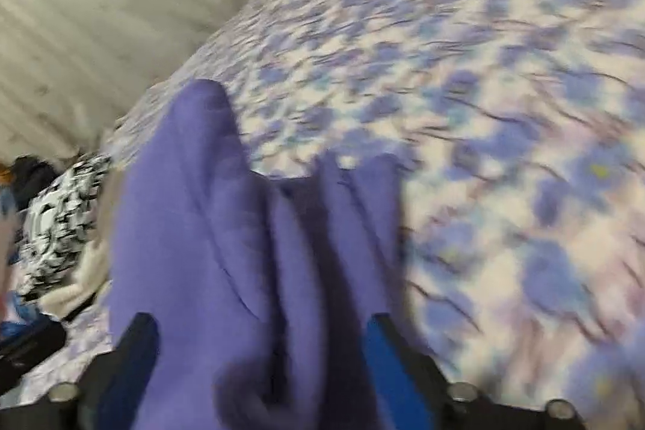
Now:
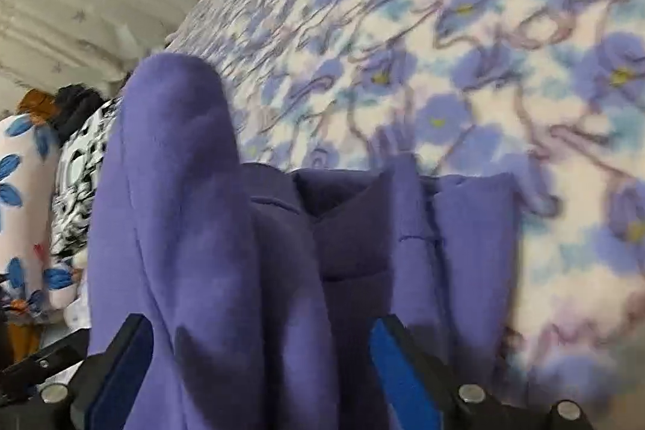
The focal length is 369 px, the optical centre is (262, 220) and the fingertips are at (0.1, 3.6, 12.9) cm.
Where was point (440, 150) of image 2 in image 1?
[351, 158]
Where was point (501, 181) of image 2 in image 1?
[386, 157]
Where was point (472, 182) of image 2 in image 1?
[369, 162]
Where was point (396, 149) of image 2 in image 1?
[325, 160]
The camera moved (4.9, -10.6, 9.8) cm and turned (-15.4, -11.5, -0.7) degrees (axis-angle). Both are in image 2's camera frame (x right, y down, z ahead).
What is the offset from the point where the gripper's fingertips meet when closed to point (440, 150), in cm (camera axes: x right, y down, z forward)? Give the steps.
Match in image 1: (351, 158)
Lens distortion: significant, but it mostly cancels in the depth
Corrected for the turn = (351, 158) rotated by (15.4, 11.5, 0.7) degrees = (449, 40)
Shift in y = 40 − 150 = -110 px
Pixels from centre = 40 − 220 = -180 px
Depth = (focal length × move down − pixels from centre × move ahead) ÷ shift = (369 × (-10.6) − (-180) × 9.8) ÷ (-110) = (-3911.4 − (-1764)) ÷ (-110) = -2147.4 ÷ (-110) = 19.5 cm
Right of the camera ≈ 10.4 cm
Down from the camera ≈ -4.1 cm
Offset = (right, down, depth) − fingertips = (10.4, -4.1, 19.5) − (0.1, 3.6, 12.9) = (10.3, -7.7, 6.6) cm
Is that point where the fingertips would close? no
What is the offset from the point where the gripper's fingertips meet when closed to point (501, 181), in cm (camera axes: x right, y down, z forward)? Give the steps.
Match in image 1: (386, 157)
Lens distortion: significant, but it mostly cancels in the depth
Corrected for the turn = (386, 157) rotated by (15.4, 11.5, 0.7) degrees = (495, 37)
Shift in y = 37 − 181 = -144 px
Pixels from centre = 37 − 220 = -183 px
Depth = (focal length × move down − pixels from centre × move ahead) ÷ shift = (369 × (-10.6) − (-183) × 9.8) ÷ (-144) = (-3911.4 − (-1793.4)) ÷ (-144) = -2118 ÷ (-144) = 14.7 cm
Right of the camera ≈ 11.3 cm
Down from the camera ≈ -1.9 cm
Offset = (right, down, depth) − fingertips = (11.3, -1.9, 14.7) − (0.1, 3.6, 12.9) = (11.2, -5.5, 1.8) cm
Is that point where the fingertips would close? no
